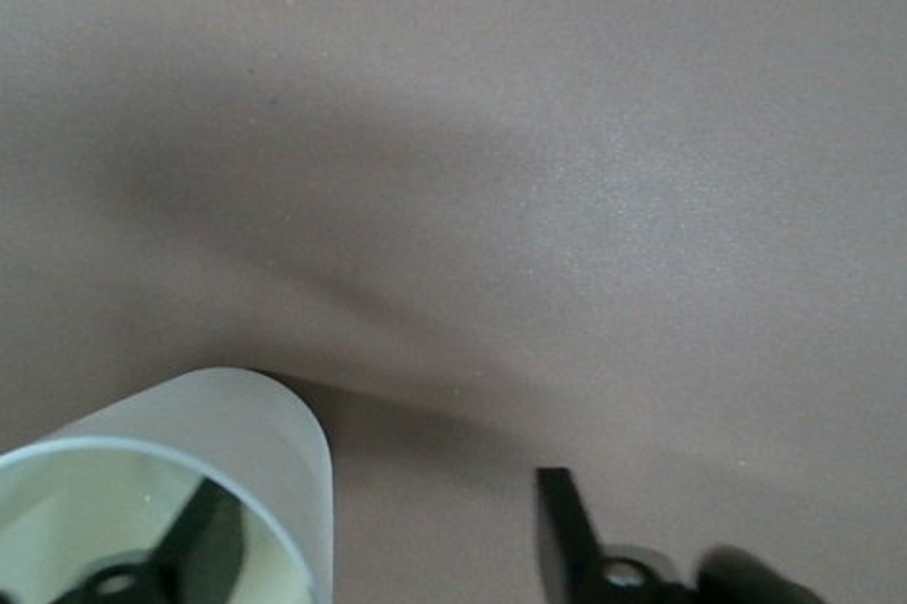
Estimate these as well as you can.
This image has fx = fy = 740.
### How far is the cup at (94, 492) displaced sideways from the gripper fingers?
Left 7.2 cm

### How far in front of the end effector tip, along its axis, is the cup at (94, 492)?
1.7 cm

